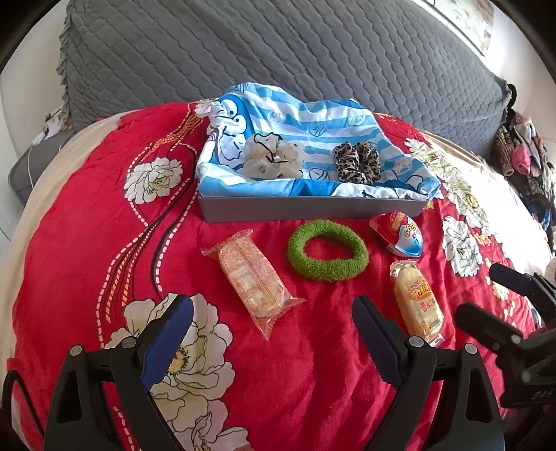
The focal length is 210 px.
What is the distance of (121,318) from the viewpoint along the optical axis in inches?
5.92

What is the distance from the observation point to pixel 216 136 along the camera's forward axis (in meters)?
0.254

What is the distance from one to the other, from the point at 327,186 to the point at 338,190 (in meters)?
0.013

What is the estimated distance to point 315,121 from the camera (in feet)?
1.118

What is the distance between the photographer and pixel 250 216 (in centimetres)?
23.9

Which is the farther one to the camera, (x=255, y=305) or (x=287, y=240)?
(x=287, y=240)

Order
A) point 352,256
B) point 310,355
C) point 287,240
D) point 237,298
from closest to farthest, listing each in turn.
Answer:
point 310,355 → point 237,298 → point 352,256 → point 287,240

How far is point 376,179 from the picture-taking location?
287mm

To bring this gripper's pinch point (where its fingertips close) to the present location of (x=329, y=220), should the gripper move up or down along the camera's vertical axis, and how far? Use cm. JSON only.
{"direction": "up", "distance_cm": 5.7}

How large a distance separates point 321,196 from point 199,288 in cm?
15.7

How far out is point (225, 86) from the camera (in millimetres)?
479

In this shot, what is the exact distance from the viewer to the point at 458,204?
0.301 meters

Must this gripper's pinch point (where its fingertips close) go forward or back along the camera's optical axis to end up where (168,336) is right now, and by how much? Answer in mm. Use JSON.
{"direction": "back", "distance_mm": 51}

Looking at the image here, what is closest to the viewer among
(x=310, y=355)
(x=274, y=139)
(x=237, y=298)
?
(x=310, y=355)

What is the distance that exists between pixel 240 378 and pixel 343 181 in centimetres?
26.3

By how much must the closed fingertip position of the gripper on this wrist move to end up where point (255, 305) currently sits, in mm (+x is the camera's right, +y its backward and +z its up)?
(-15, -35, -20)

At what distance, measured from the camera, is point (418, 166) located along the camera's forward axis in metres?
0.252

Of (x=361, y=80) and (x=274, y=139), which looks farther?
(x=361, y=80)

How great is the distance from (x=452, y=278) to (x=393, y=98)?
0.675 metres

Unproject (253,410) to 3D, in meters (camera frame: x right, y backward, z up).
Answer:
(-0.017, -0.128, -0.136)

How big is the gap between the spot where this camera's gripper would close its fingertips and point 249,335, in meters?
0.066

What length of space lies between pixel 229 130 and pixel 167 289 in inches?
8.76

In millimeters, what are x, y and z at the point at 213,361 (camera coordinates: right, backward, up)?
(-52, -155, -105)

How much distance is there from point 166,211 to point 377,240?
0.833ft

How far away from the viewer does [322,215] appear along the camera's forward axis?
0.250m

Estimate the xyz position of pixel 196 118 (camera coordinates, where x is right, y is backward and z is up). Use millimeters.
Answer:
(-161, -371, 246)

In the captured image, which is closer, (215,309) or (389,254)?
(215,309)
